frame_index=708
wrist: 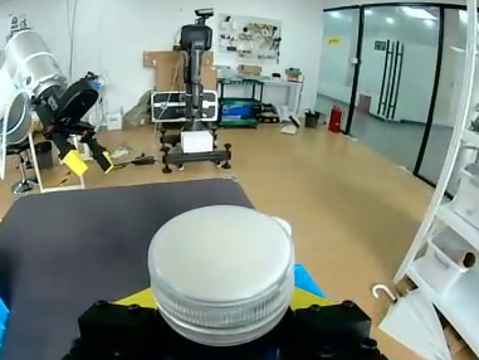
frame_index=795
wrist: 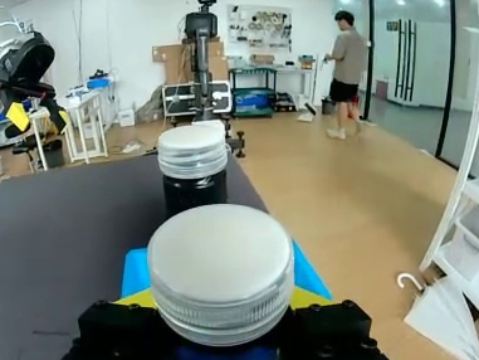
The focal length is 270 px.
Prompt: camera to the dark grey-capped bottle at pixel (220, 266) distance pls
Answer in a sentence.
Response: I'd estimate 0.07 m.

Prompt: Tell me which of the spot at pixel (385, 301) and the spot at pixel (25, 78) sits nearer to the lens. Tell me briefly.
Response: Should be the spot at pixel (25, 78).

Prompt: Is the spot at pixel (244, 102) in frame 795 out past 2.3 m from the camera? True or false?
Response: true

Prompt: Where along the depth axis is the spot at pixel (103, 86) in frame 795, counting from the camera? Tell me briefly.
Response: Maybe 2.74 m.

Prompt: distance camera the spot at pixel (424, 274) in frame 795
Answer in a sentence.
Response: The spot at pixel (424, 274) in frame 795 sits about 1.13 m away.

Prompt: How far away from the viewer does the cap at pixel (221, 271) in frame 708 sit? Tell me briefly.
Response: Approximately 0.07 m.

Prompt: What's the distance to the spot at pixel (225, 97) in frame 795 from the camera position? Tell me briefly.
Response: Around 3.50 m.

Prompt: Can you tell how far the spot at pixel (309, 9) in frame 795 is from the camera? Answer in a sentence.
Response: I'd say 3.85 m.

